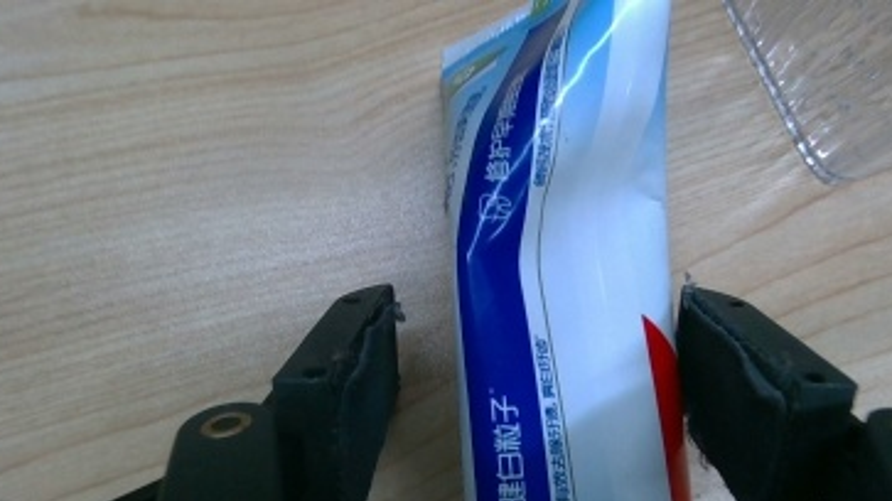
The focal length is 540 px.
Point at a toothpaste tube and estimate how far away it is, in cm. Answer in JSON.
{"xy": [566, 320], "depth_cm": 8.1}
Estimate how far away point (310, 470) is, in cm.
6.9
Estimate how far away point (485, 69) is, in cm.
9.1
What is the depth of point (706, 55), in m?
0.134
